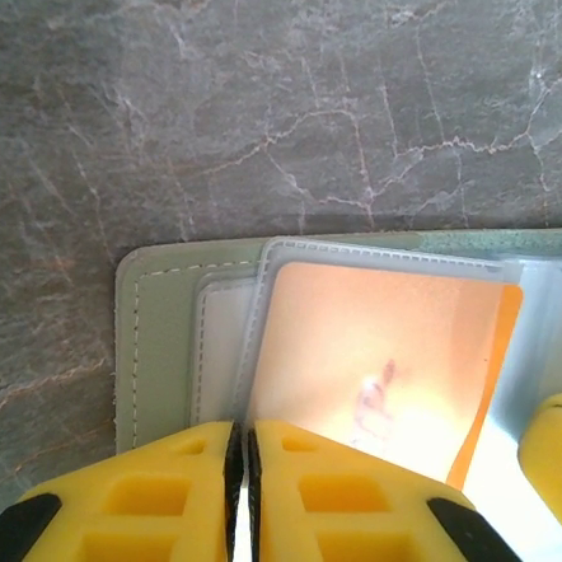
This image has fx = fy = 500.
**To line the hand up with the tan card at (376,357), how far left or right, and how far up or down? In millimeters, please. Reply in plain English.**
Roughly 27mm to the right and 12mm up.

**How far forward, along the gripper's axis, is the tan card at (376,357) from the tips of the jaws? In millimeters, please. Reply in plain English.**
11mm or so.

